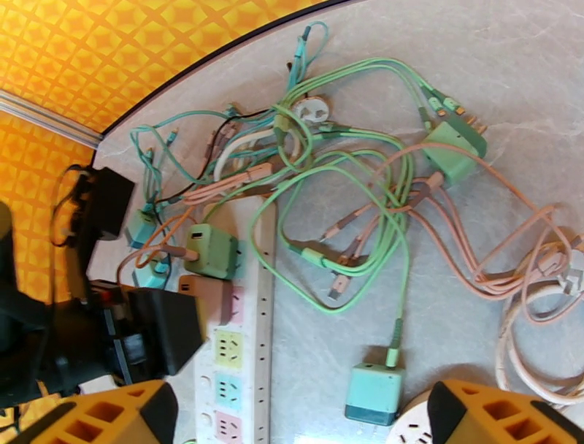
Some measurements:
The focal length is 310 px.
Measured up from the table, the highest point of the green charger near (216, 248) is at 7.3 centimetres.
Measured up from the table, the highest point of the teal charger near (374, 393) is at 2.8 centimetres.
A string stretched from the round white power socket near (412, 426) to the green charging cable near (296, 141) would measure 27.6 centimetres.
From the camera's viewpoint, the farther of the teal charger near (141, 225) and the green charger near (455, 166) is the teal charger.
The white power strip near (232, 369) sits 26.1 centimetres from the camera.
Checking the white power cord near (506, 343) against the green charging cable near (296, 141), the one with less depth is the white power cord.
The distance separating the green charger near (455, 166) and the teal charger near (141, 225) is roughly 38.6 centimetres.
